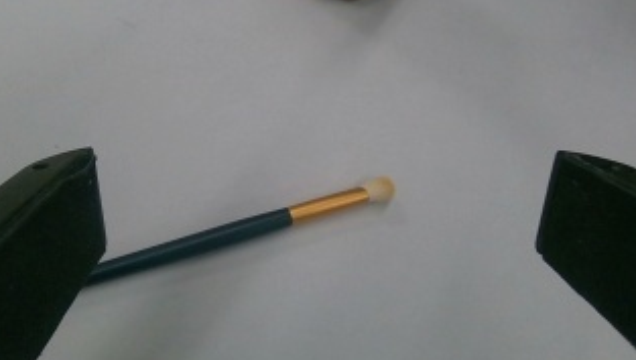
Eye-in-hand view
<question>Which lies at a shorter distance from the camera: pixel [452, 247] or pixel [88, 318]?</question>
<answer>pixel [88, 318]</answer>
<question>What's the depth to pixel [161, 1]? [inches]</question>
<answer>8.2</answer>
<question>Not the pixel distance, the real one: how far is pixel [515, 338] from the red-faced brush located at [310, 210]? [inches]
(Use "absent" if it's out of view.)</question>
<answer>absent</answer>
<question>Find the loose brush. Give the pixel, then the depth in inches. (Use "absent" if it's out of view.)</question>
<answer>[250, 224], 6.4 inches</answer>
